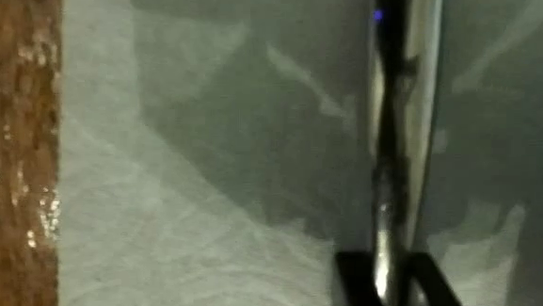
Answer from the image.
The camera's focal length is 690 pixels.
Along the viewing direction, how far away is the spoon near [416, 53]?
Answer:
147 mm.
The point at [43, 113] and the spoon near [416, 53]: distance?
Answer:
80 mm.
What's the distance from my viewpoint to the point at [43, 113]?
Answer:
151 mm.
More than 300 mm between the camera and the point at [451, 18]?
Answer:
No.
